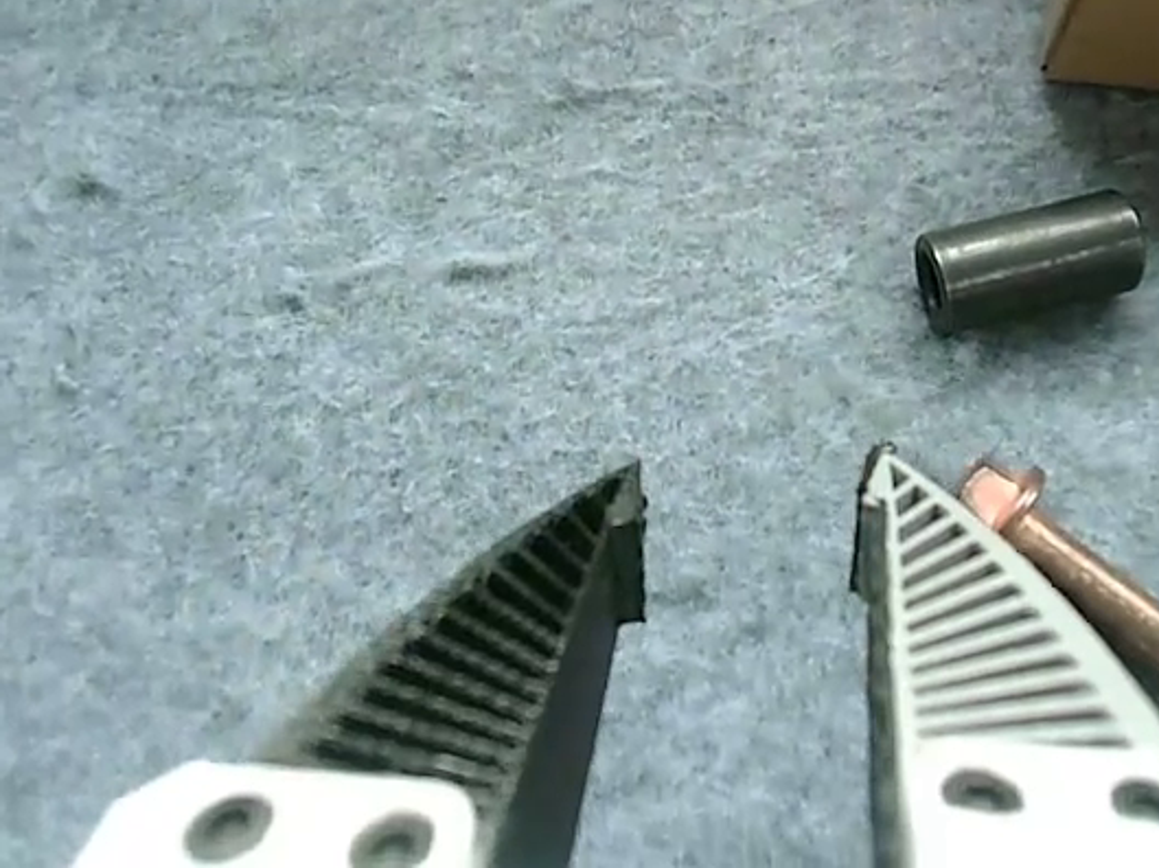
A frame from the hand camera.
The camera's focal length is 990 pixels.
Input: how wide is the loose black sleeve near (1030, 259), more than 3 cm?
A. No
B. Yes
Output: A
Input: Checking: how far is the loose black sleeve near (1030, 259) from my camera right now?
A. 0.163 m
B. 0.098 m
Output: A
